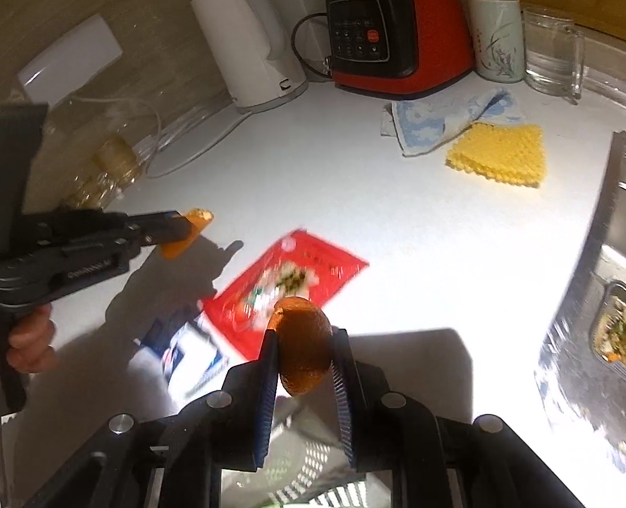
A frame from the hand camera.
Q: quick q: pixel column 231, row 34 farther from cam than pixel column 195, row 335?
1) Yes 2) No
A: 1
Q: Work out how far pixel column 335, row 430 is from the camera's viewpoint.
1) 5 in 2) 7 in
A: 2
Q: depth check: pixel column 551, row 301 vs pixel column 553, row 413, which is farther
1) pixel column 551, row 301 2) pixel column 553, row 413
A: 1
